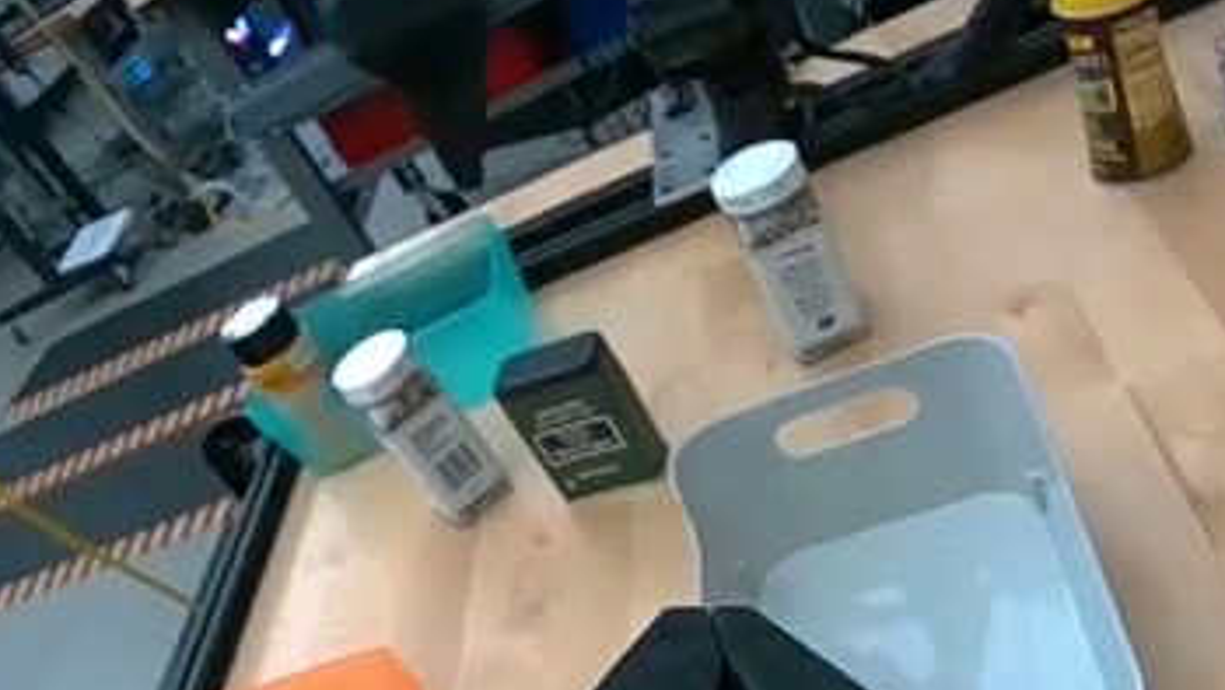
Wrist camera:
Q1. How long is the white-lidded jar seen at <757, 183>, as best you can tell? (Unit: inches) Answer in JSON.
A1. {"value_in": 4.4}

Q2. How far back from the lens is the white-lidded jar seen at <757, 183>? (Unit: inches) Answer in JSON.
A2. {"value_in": 21.2}

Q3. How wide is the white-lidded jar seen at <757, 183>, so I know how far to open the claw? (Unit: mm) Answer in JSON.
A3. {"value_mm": 40}

